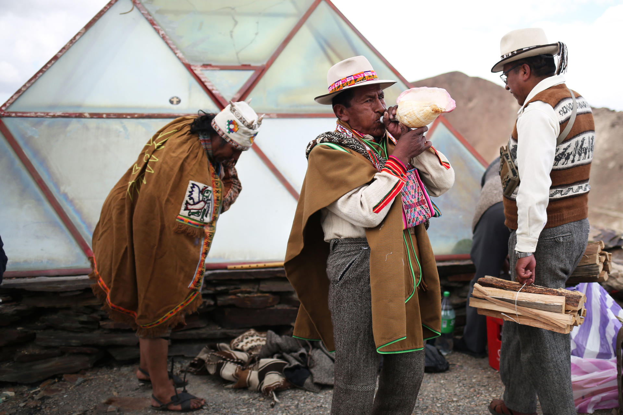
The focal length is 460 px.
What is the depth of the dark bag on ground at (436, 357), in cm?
338.1
